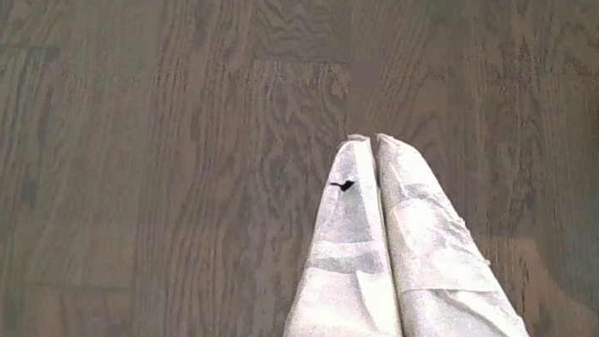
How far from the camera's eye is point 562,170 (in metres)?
0.702

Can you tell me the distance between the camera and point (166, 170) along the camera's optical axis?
27.65 inches

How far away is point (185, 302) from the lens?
2.164 feet

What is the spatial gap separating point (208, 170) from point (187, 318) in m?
0.187

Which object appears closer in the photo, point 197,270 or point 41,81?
point 197,270

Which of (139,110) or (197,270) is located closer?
(197,270)

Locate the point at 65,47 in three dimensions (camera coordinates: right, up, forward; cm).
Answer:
(-31.6, 16.4, 74.6)

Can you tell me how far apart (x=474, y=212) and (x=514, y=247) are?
0.068m

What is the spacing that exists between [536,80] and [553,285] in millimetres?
281

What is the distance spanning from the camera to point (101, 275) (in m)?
0.668

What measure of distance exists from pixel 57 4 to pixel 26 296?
394mm

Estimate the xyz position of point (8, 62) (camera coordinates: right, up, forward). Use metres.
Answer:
(-0.388, 0.142, 0.740)

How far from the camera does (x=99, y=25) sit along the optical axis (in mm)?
755

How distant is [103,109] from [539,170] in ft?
1.920

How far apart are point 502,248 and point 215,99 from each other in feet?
1.388

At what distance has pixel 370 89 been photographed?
0.732 metres

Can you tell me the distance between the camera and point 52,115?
0.721 metres

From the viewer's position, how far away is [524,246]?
67.6cm

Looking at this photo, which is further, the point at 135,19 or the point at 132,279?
the point at 135,19

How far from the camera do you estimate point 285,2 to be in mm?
764

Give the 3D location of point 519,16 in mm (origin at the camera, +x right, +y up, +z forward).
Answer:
(316, 219, 759)
